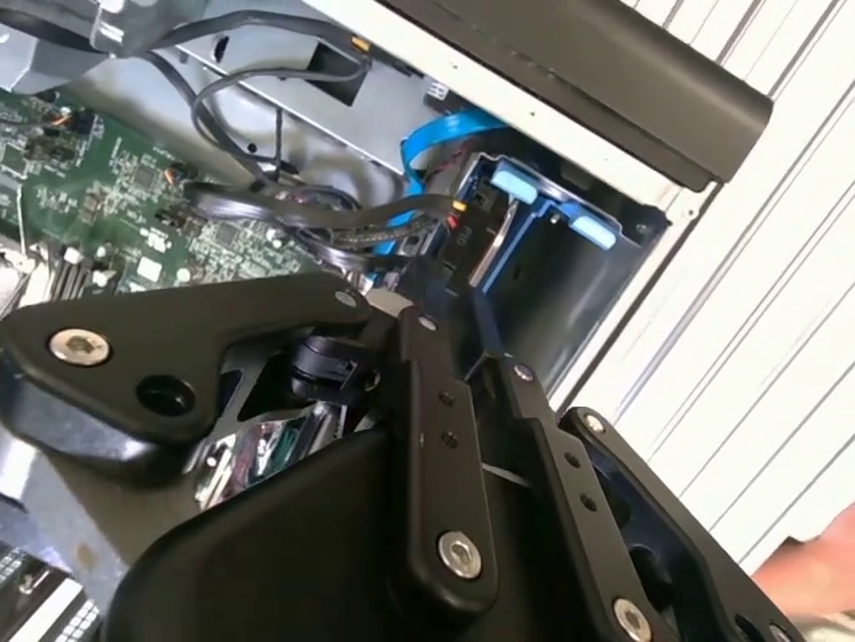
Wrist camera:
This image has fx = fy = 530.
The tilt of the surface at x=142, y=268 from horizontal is 4°.
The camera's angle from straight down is 20°.
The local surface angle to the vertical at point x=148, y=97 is 90°.
